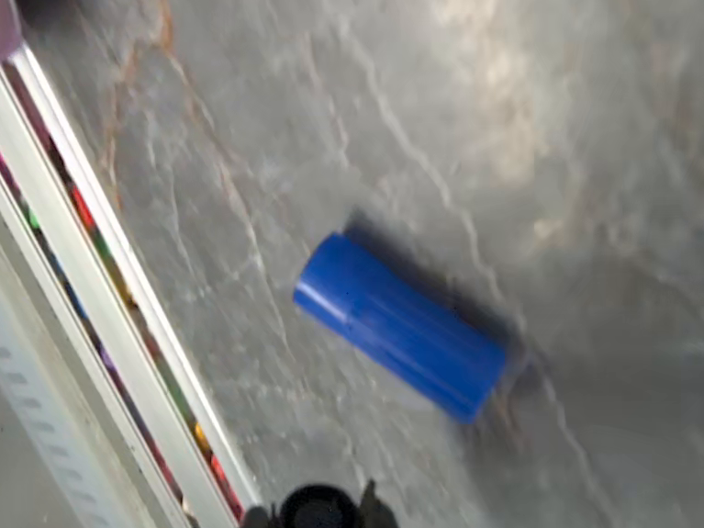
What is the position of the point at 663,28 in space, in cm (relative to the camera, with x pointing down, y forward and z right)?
(-2.5, 7.0, 3.5)

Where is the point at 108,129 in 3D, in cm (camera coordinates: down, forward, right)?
(-2.8, 13.2, -5.4)

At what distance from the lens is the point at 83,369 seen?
205 millimetres

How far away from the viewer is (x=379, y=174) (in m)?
0.100

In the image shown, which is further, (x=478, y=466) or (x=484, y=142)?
(x=478, y=466)

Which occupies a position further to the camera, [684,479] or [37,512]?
[37,512]

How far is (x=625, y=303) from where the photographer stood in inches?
3.54

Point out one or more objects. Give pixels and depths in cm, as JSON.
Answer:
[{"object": "black pen cap", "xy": [315, 516], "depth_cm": 9.1}, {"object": "blue pen cap", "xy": [402, 323], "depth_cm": 10.3}]

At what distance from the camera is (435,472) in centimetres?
13.0

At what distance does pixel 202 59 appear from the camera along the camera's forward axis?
0.353 feet

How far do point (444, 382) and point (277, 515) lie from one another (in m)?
0.032

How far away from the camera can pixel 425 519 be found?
0.140 meters

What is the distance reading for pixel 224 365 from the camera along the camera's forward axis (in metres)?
0.153

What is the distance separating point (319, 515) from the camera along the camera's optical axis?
91mm

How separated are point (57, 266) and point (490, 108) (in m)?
0.151

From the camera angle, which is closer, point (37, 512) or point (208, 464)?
point (208, 464)

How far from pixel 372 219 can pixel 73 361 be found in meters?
0.142
